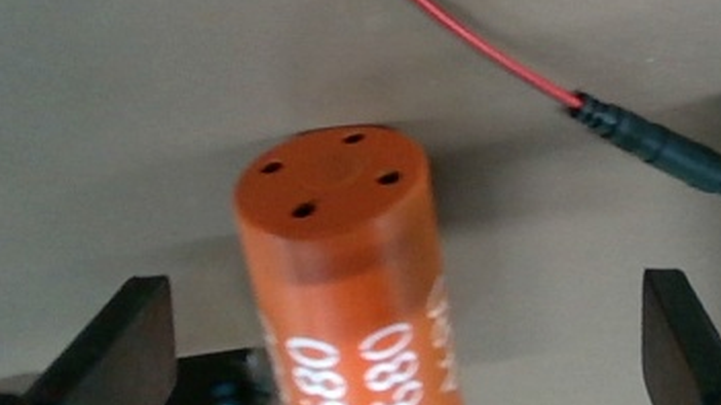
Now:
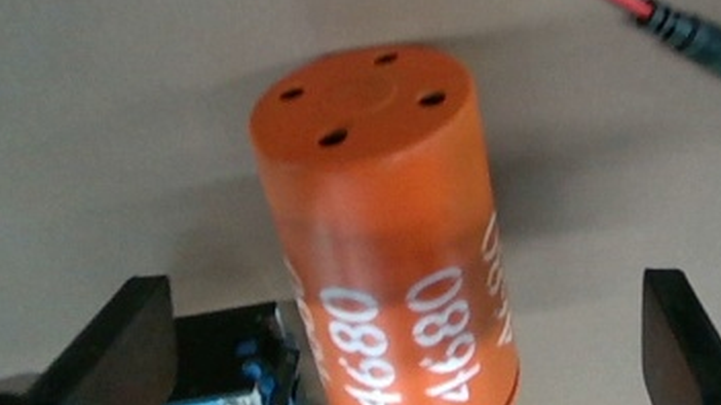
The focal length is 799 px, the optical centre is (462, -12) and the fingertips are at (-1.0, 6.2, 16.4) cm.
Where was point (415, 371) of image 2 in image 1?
out of view
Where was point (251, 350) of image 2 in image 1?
[226, 392]
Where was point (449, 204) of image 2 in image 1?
[401, 268]
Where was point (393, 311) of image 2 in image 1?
[350, 359]
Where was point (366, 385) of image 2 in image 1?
out of view
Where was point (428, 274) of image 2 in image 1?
[381, 328]
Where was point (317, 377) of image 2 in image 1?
out of view
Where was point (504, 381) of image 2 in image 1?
out of view
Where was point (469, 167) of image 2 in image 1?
[419, 237]
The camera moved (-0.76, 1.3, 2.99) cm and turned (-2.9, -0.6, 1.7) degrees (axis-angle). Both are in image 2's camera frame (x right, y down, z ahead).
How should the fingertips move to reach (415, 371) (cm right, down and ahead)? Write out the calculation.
Match in image 1: out of view, so can't triangulate
Depth ≈ 16.0 cm
Right of the camera = (x − centre x) × depth / focal length = (415 − 462) × 16.0 / 799 = -0.9 cm
Down from the camera = (y − centre y) × depth / focal length = (371 − (-12)) × 16.0 / 799 = 7.7 cm
Offset = (right, down, depth) − fingertips = (-0.9, 7.7, 16.0) − (-1.0, 6.2, 16.4) = (0.1, 1.5, -0.4) cm
Between the fingers? maybe
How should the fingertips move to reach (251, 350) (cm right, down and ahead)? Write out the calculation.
Match in image 1: (226, 392)
Lens distortion: small
Without the rotation = (226, 392) rotated by (2.9, 0.6, -1.7) degrees = (252, 348)
Shift in y = 348 − 350 = -2 px, too small to triangulate
Depth ≈ 19.4 cm
Right of the camera = (x − centre x) × depth / focal length = (251 − 462) × 19.4 / 799 = -5.1 cm
Down from the camera = (y − centre y) × depth / focal length = (350 − (-12)) × 19.4 / 799 = 8.8 cm
Offset = (right, down, depth) − fingertips = (-5.1, 8.8, 19.4) − (-1.0, 6.2, 16.4) = (-4.1, 2.6, 3.0) cm
Between the fingers? no
